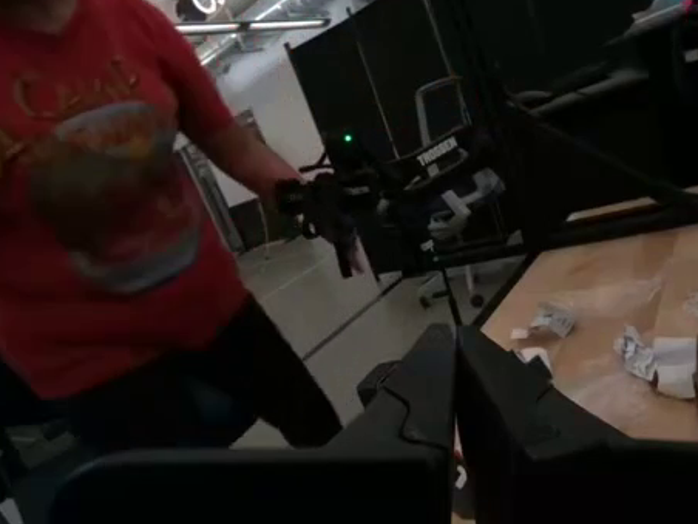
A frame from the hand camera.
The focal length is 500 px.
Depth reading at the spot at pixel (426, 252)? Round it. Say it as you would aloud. Ninety-five centimetres.
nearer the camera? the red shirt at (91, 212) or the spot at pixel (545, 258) The red shirt at (91, 212).
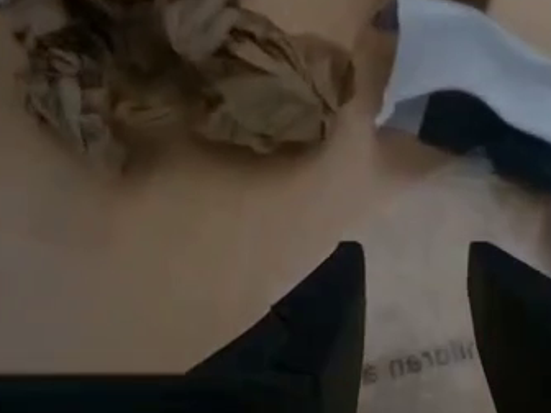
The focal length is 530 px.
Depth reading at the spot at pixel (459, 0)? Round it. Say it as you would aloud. Eighteen centimetres.
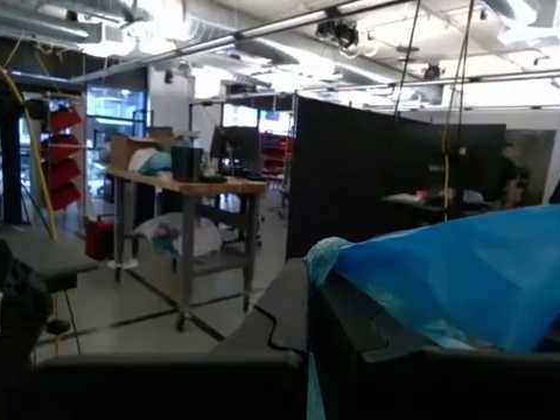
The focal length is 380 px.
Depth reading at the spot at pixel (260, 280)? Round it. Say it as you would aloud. Three hundred fifty-four centimetres.
